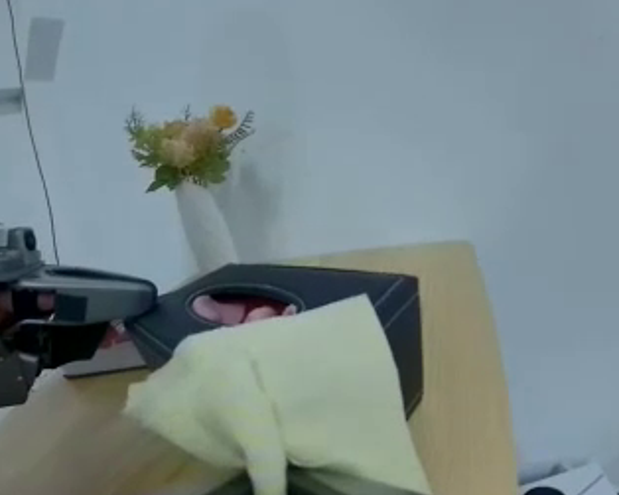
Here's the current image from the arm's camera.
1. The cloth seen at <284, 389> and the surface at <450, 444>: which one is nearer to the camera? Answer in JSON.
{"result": "cloth seen at <284, 389>"}
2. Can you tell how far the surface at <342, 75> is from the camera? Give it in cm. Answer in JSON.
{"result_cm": 49.2}
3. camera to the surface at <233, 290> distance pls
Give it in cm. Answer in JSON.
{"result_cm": 22.3}
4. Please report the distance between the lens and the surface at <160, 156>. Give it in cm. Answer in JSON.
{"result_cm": 44.2}
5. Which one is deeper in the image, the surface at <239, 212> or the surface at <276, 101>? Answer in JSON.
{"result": "surface at <239, 212>"}
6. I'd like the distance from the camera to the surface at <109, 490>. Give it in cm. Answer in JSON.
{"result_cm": 14.9}
